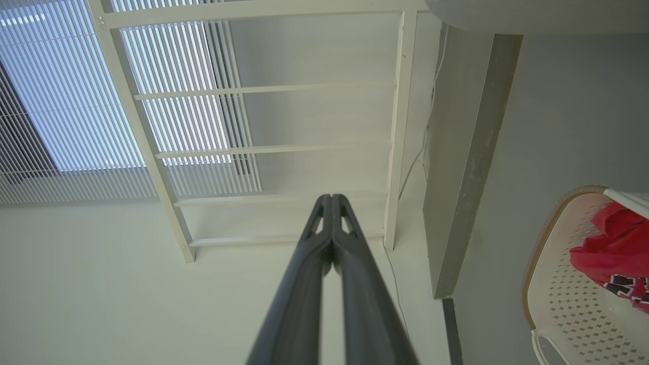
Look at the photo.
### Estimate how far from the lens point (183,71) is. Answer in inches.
32 inches

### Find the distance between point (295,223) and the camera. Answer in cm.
111 centimeters

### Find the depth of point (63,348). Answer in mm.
973 millimeters

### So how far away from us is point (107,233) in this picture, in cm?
115 centimeters

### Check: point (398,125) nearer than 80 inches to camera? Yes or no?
yes

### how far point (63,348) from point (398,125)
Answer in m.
1.63 meters

